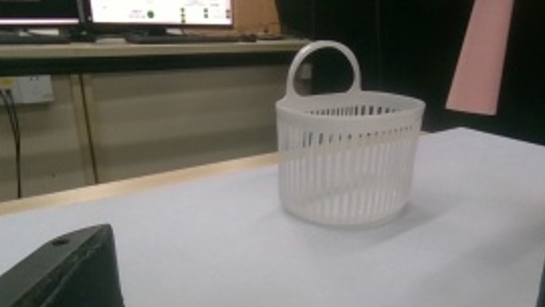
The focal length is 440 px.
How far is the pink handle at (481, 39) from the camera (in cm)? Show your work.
Actual span ≈ 2.4 cm
Endpoints: (465, 37), (505, 43)
Apparent span = sqrt((505 - 465)^2 + (43 - 37)^2) = 40 px
Depth = focal length * actual span / apparent span = 440 * 2.4 / 40 = 26.4 cm
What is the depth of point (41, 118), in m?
1.30
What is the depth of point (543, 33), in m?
1.04
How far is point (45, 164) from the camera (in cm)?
135.0
